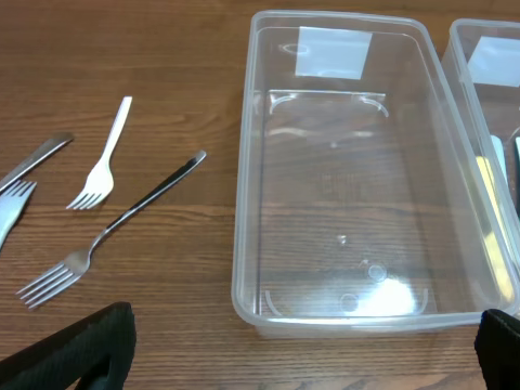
What's the remaining forward stroke to the metal handle at pixel 62,139?
=> Estimated 28.9 cm.
What's the remaining forward stroke to the white fork at pixel 98,189?
=> Estimated 24.1 cm.
